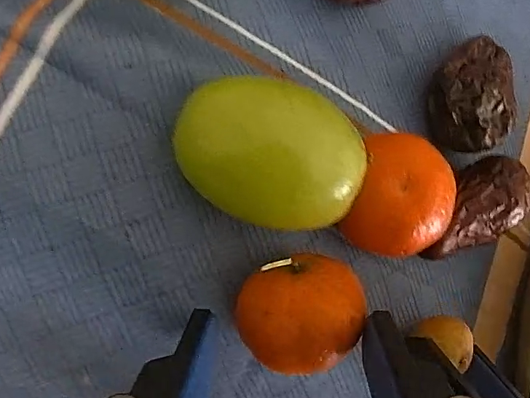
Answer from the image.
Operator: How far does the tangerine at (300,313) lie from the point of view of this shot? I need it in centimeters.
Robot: 11.0 centimeters or so.
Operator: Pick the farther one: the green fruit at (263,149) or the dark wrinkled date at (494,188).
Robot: That would be the dark wrinkled date.
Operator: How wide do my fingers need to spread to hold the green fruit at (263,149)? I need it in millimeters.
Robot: Best guess: 49 millimeters.
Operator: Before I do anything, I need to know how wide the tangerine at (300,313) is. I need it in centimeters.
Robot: I'd estimate 3.5 centimeters.
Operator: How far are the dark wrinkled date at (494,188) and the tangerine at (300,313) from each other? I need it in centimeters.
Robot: Roughly 8.7 centimeters.
